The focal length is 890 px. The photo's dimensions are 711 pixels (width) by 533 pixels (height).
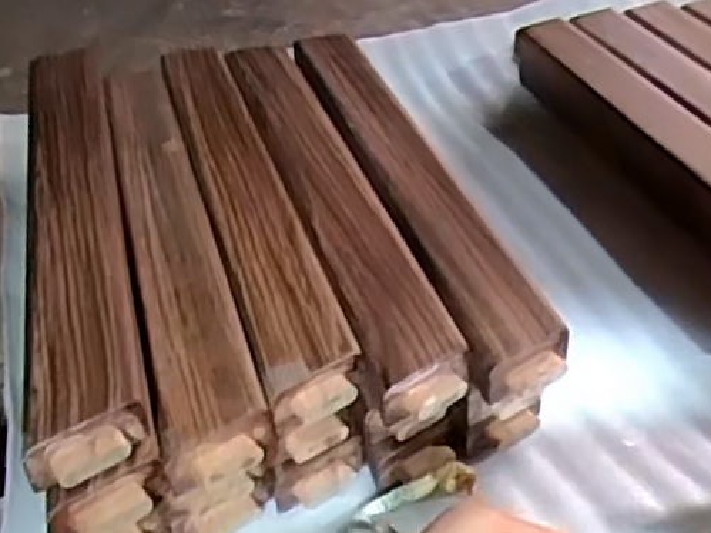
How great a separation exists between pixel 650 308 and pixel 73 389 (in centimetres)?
55.2

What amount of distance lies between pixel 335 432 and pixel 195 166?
1.302ft

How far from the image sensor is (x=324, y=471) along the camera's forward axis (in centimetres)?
72.3

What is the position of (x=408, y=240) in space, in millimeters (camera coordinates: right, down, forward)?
(48, -24, 812)

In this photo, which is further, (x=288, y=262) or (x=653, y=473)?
(x=288, y=262)

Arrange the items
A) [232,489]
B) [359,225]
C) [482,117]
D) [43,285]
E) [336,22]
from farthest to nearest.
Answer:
[336,22]
[482,117]
[359,225]
[43,285]
[232,489]

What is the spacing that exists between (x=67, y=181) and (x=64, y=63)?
306 millimetres

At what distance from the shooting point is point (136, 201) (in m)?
0.893

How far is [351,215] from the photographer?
0.850 m

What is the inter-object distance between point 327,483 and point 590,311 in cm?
31.5

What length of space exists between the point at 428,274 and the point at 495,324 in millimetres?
90

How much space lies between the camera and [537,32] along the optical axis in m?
1.287

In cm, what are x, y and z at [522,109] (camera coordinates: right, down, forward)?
(23.2, -21.9, 123.8)

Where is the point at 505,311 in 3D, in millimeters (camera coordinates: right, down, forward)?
(121, 36, 718)

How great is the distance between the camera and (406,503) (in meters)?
0.696

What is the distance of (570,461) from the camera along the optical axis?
2.345ft

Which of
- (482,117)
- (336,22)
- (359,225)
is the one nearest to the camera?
(359,225)

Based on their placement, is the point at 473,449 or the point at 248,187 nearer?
the point at 473,449

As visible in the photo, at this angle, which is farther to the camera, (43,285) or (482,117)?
(482,117)

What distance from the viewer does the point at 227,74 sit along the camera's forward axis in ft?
3.779

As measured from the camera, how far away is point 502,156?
3.765ft

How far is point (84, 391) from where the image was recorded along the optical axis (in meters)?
0.627

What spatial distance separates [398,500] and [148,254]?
32.1 cm
